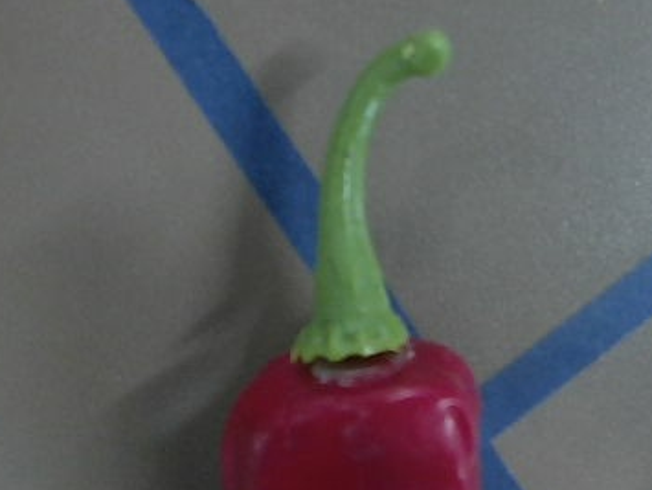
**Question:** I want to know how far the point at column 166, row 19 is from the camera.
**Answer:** 5.8 in

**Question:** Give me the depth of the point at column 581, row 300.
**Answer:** 6.2 in

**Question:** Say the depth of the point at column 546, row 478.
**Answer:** 6.3 in

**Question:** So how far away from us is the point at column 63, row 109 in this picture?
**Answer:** 5.7 in

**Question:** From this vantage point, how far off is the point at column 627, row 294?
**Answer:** 6.3 in

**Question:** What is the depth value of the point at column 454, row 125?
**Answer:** 6.0 in

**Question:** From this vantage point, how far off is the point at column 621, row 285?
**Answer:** 6.2 in

